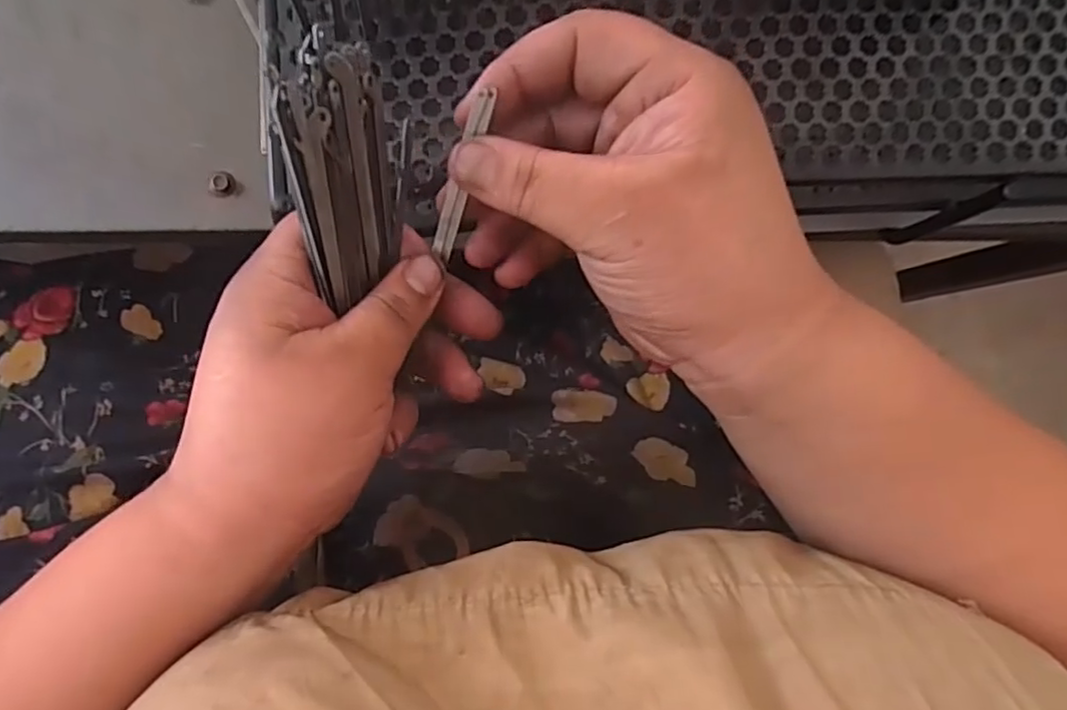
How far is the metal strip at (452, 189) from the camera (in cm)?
21.3
